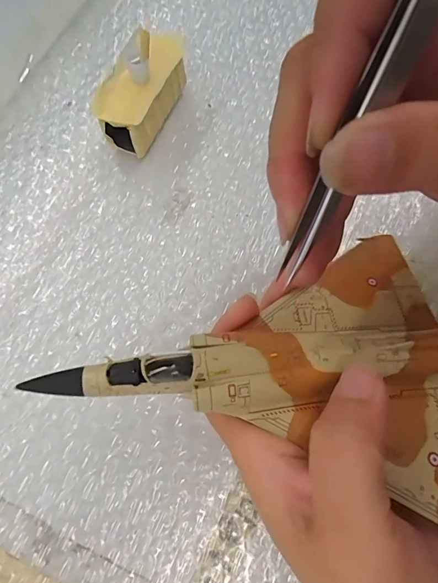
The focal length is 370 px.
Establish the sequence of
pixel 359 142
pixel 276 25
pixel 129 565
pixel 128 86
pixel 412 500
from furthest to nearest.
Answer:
1. pixel 276 25
2. pixel 128 86
3. pixel 129 565
4. pixel 412 500
5. pixel 359 142

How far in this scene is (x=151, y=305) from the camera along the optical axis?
195mm

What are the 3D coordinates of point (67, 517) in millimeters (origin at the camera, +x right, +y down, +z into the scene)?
(-65, 98, 161)

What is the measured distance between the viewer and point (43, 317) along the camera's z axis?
19.4 centimetres

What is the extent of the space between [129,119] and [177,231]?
67 millimetres

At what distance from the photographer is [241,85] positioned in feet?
0.806

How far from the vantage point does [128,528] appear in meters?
0.158

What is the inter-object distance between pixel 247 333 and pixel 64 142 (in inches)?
7.15

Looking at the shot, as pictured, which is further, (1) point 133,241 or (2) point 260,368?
(1) point 133,241

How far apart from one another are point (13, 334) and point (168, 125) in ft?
0.506

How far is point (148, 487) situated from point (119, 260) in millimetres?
113

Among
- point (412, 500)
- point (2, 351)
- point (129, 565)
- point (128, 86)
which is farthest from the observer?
point (128, 86)

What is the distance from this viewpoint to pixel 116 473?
0.166 metres

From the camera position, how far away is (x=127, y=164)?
22.8cm

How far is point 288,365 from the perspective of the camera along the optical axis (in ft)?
0.423

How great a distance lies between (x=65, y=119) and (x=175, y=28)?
106 millimetres

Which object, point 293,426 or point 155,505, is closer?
point 293,426

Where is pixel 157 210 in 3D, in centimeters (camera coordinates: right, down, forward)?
(-3.5, -4.6, 21.4)

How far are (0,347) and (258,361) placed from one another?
138 millimetres

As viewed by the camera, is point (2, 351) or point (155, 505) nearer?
point (155, 505)

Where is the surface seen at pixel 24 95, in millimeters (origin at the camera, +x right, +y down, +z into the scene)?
(-130, -132, 250)

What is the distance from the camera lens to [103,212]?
215 millimetres

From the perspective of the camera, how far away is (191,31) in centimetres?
26.7
